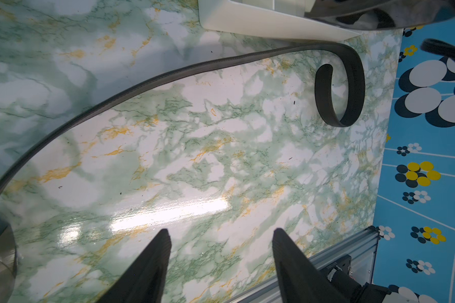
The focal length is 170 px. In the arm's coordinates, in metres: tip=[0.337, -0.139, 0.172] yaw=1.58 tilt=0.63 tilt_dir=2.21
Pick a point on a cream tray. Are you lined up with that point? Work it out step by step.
Cream tray: at (256, 22)
Where the gripper would land if lowered straight down: (158, 169)
Gap right in the image: about 0.122 m
Gap up in the image: about 0.180 m
Image right, in the arm's axes = (cos(yaw), sin(yaw)) = (cos(1.58), sin(1.58)) = (-0.009, 1.000)
Image up, in the arm's axes = (-sin(yaw), cos(yaw)) = (-1.000, -0.009)
Move = gap right * image right + gap up * image up = 0.122 * (-0.009, 1.000) + 0.180 * (-1.000, -0.009) = (-0.181, 0.120) m
New position = tip + move = (0.337, -0.139) + (-0.181, 0.120) = (0.156, -0.019) m
Distance to move = sqrt((-0.181)^2 + 0.120^2) = 0.217 m
Lined up (within 0.02 m)? 0.217 >= 0.02, so no
